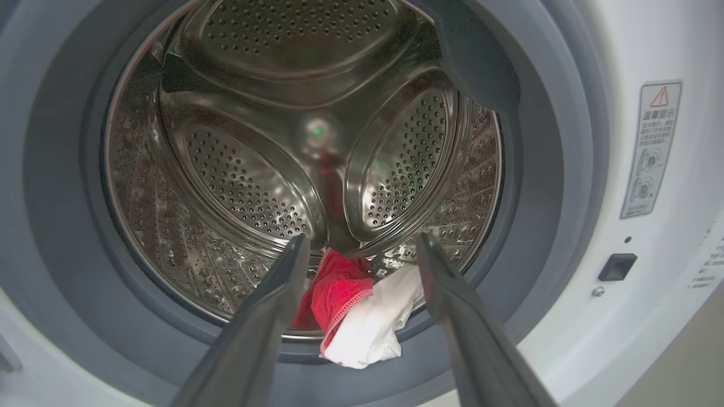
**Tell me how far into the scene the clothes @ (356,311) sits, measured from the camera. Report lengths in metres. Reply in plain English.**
The camera sees the clothes @ (356,311) at a depth of 0.256 meters.

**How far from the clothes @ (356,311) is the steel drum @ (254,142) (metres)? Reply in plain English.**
Taking depth into account, the steel drum @ (254,142) and the clothes @ (356,311) are 0.328 meters apart.

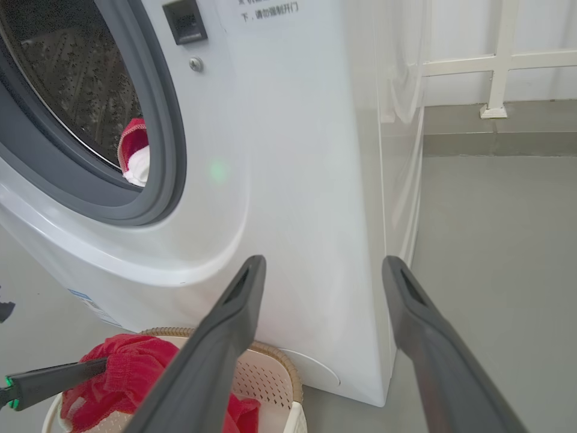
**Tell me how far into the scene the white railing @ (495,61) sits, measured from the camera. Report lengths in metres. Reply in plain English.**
The camera sees the white railing @ (495,61) at a depth of 0.691 meters.

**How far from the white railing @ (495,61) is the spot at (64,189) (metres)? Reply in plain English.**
Taking depth into account, the spot at (64,189) and the white railing @ (495,61) are 0.932 meters apart.

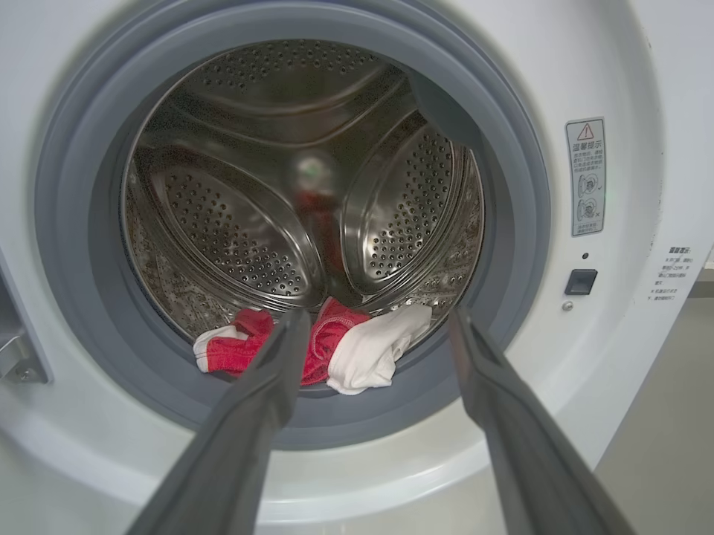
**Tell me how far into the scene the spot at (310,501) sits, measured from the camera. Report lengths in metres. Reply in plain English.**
The camera sees the spot at (310,501) at a depth of 0.329 meters.

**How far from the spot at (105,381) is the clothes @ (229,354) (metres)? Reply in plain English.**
Taking depth into account, the clothes @ (229,354) and the spot at (105,381) are 0.092 meters apart.

